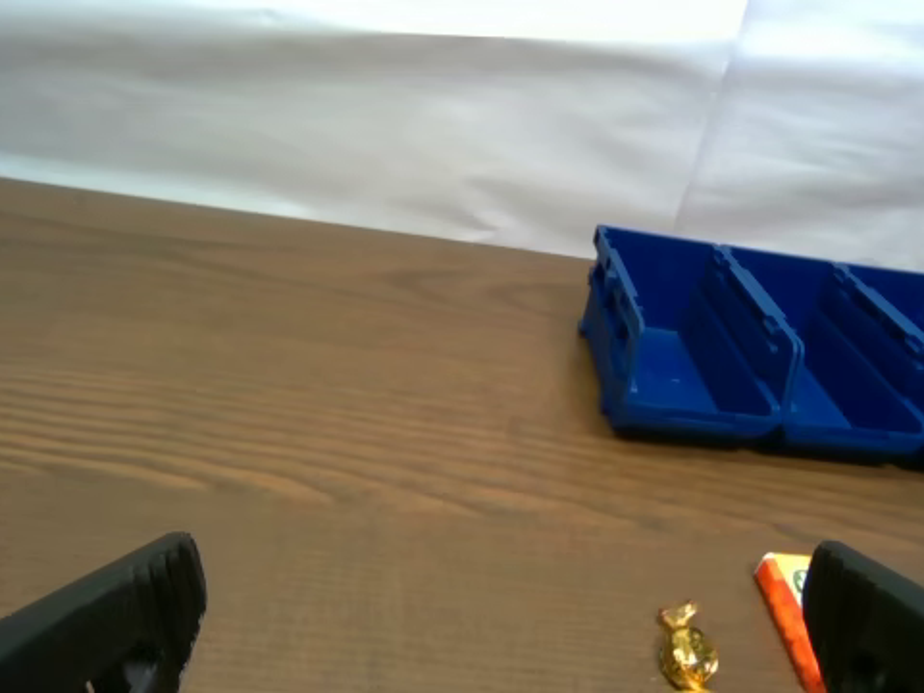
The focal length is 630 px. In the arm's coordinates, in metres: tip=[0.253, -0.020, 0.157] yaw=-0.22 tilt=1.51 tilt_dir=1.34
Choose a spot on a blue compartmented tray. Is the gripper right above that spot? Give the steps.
Blue compartmented tray: pixel (886, 357)
Spot straight below the gripper: below the image
Gap right in the image: about 0.264 m
Gap up in the image: about 0.307 m
Image right, in the arm's axes = (cos(yaw), sin(yaw)) = (cos(-0.22), sin(-0.22)) = (0.976, -0.218)
Image up, in the arm's axes = (-sin(yaw), cos(yaw)) = (0.218, 0.976)
Move = gap right * image right + gap up * image up = 0.264 * (0.976, -0.218) + 0.307 * (0.218, 0.976) = (0.325, 0.242) m
New position = tip + move = (0.253, -0.020) + (0.325, 0.242) = (0.578, 0.222) m
Length of the move = sqrt(0.325^2 + 0.242^2) = 0.405 m
Lined up (within 0.02 m)? 0.405 >= 0.02, so no
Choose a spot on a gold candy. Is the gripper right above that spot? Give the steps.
Gold candy: pixel (686, 651)
Spot straight below the gripper: below the image
Gap right in the image: about 0.103 m
Gap up in the image: about 0.102 m
Image right, in the arm's axes = (cos(yaw), sin(yaw)) = (cos(-0.22), sin(-0.22)) = (0.976, -0.218)
Image up, in the arm's axes = (-sin(yaw), cos(yaw)) = (0.218, 0.976)
Move = gap right * image right + gap up * image up = 0.103 * (0.976, -0.218) + 0.102 * (0.218, 0.976) = (0.123, 0.077) m
New position = tip + move = (0.253, -0.020) + (0.123, 0.077) = (0.376, 0.057) m
Length of the move = sqrt(0.123^2 + 0.077^2) = 0.145 m
Lined up (within 0.02 m)? 0.145 >= 0.02, so no
